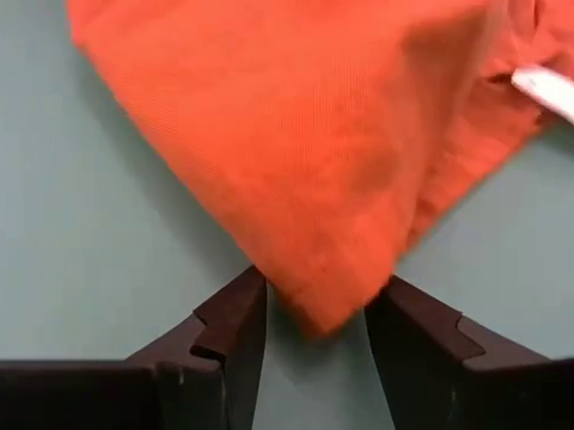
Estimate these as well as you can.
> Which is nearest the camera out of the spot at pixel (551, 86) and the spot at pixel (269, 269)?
spot at pixel (269, 269)
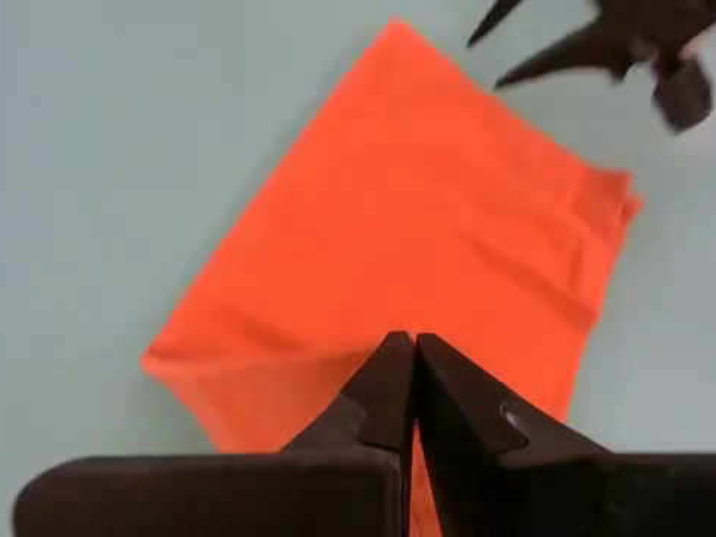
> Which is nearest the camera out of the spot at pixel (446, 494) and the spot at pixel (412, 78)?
spot at pixel (446, 494)
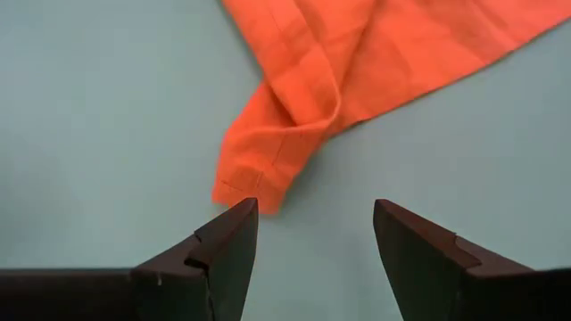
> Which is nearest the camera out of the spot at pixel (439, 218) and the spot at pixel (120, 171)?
spot at pixel (439, 218)
